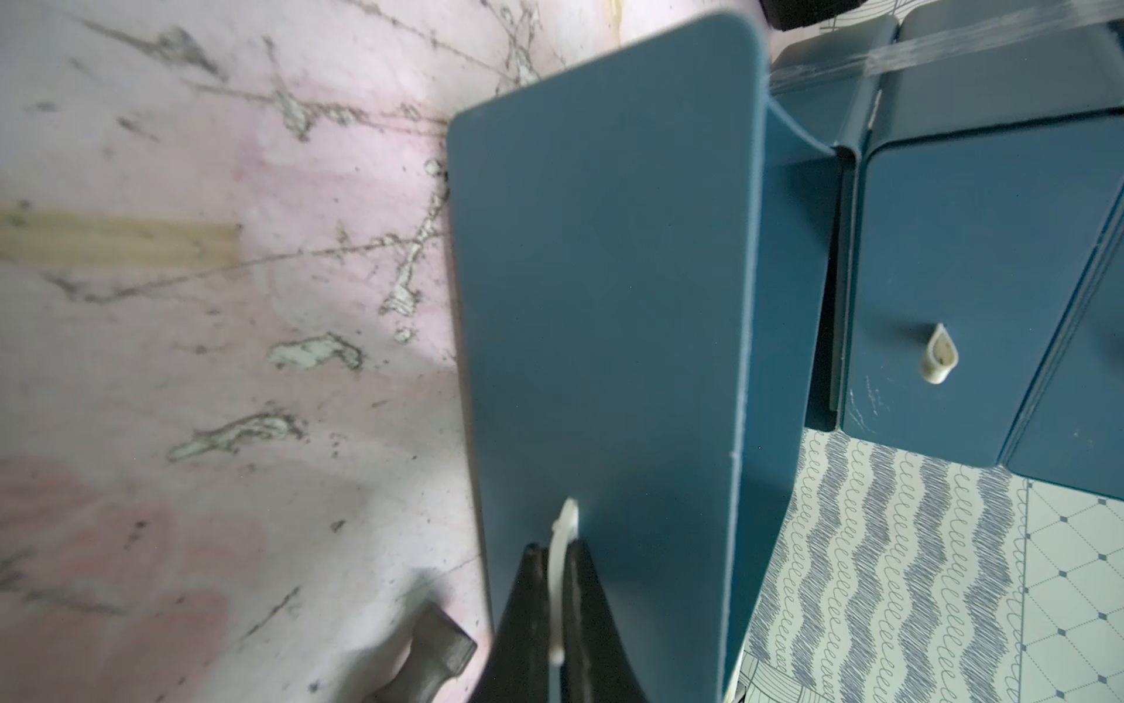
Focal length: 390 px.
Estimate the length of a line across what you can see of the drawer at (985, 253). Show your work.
True size ≈ 13.9 cm
Edges: (965, 462), (998, 130)
Size in the image = √((998 - 965)² + (462 - 130)²) = 334 px
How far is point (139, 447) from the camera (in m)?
0.065
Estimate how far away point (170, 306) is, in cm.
6.6
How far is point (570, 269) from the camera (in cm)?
7.7
